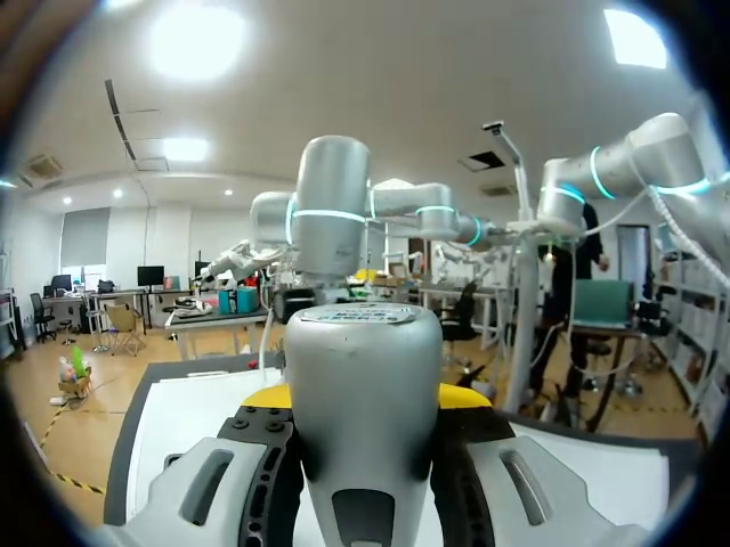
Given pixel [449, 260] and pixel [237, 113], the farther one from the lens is pixel [449, 260].
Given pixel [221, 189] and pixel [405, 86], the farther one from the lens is pixel [221, 189].
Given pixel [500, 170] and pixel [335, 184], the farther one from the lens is pixel [500, 170].
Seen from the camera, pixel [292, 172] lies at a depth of 3.52 m.
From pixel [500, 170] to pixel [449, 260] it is 1.73 m.
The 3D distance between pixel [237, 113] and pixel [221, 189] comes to 2.17 m.
